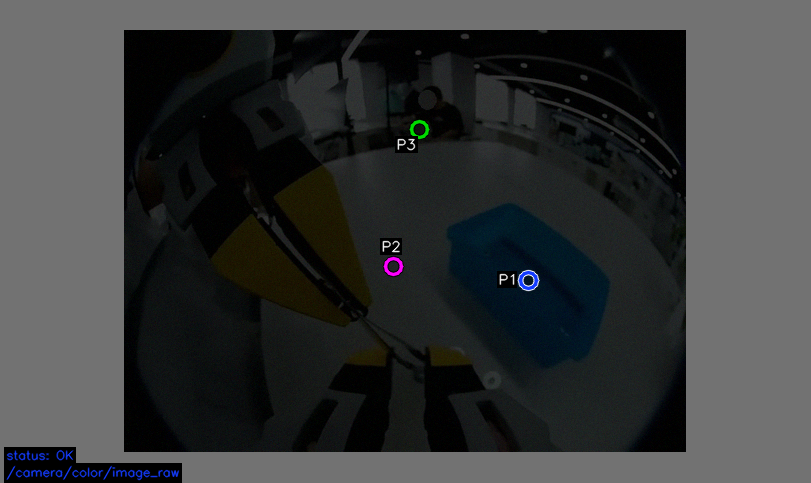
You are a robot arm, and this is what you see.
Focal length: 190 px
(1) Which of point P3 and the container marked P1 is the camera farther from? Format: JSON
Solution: {"answer": "point P3"}
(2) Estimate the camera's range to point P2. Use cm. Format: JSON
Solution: {"answer_cm": 21.7}
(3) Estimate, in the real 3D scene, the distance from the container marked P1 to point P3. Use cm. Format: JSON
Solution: {"answer_cm": 238.2}
